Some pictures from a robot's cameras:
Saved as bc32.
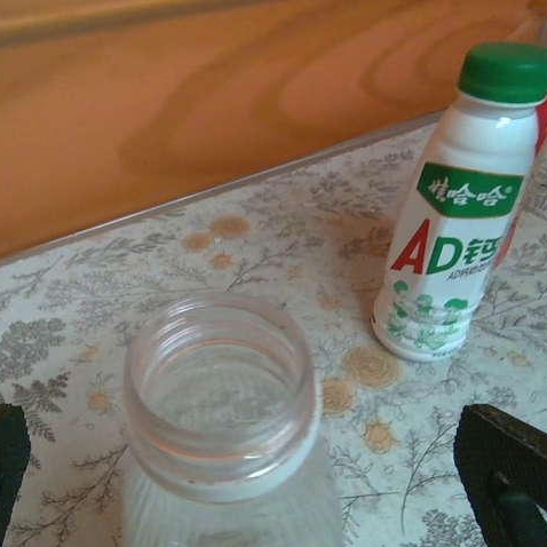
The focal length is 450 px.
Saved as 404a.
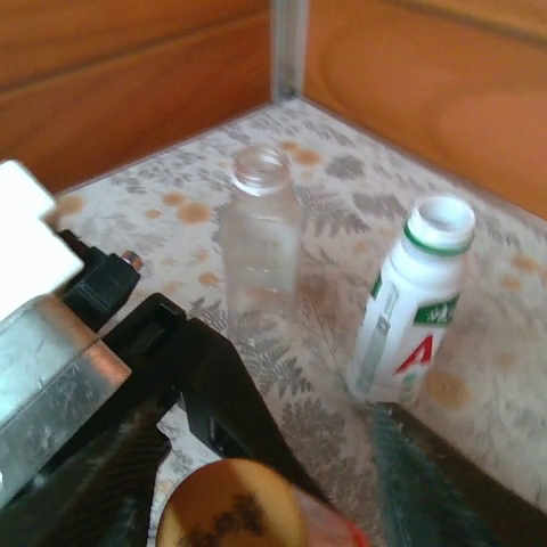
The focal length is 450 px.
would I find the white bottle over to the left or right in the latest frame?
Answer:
Right
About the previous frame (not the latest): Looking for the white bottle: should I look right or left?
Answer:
Right
